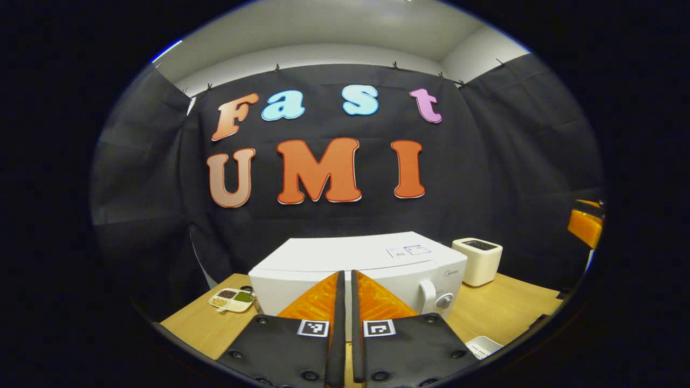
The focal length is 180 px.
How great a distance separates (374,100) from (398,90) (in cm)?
18.4

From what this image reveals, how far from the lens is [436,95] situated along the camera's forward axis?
30.32 inches

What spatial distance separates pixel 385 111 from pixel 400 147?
241 millimetres

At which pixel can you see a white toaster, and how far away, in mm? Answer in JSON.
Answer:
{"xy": [477, 260], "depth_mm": 399}

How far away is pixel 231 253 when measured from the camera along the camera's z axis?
74.6cm

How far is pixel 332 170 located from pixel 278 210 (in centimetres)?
31.5

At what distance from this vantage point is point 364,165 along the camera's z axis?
741 millimetres

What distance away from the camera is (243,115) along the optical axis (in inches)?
28.40

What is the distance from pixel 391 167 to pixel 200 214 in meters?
1.06

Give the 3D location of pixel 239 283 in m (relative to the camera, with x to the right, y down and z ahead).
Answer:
(-0.459, 0.438, 0.562)

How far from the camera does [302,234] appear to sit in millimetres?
739

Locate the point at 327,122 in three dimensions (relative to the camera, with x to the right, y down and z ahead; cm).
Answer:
(-8.0, -40.3, 75.5)

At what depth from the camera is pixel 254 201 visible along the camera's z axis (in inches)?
28.38

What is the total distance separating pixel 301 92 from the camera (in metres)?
0.76

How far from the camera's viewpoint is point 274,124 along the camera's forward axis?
0.74 metres
